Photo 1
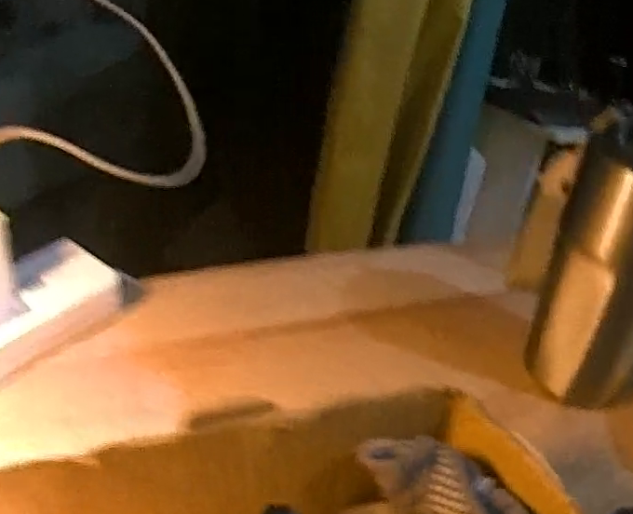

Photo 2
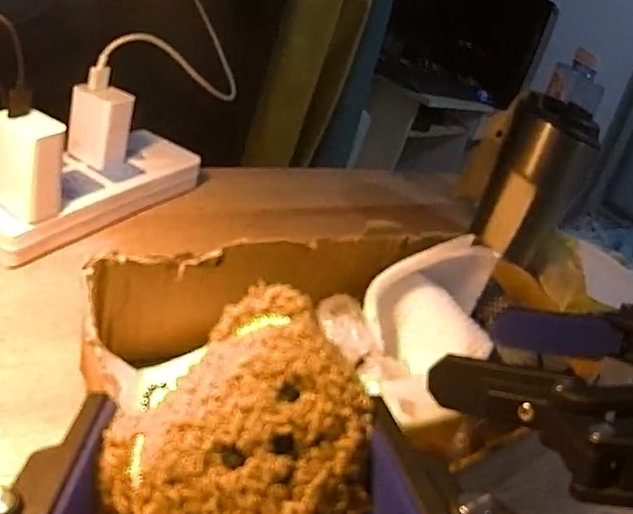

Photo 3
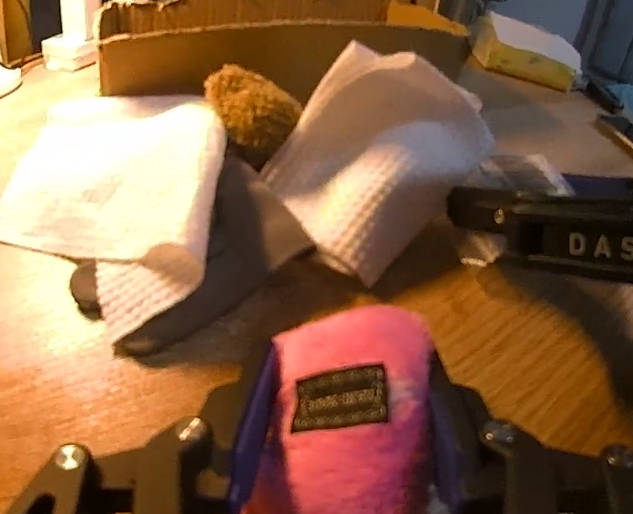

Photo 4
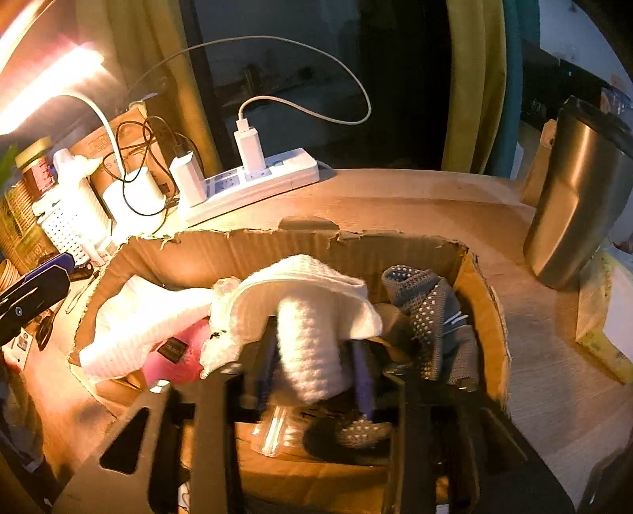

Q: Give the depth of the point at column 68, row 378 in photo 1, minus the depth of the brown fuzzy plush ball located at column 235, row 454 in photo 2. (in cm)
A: 20.3 cm
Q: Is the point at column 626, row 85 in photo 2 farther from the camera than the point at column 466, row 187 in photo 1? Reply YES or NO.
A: YES
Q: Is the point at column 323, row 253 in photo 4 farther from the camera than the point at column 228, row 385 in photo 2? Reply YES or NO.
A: YES
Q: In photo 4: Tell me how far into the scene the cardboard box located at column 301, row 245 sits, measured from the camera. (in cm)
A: 14.1 cm
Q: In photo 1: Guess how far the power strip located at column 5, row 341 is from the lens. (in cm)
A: 28.2 cm
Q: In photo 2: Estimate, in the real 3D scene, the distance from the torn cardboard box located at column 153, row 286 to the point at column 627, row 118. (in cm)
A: 211.0 cm
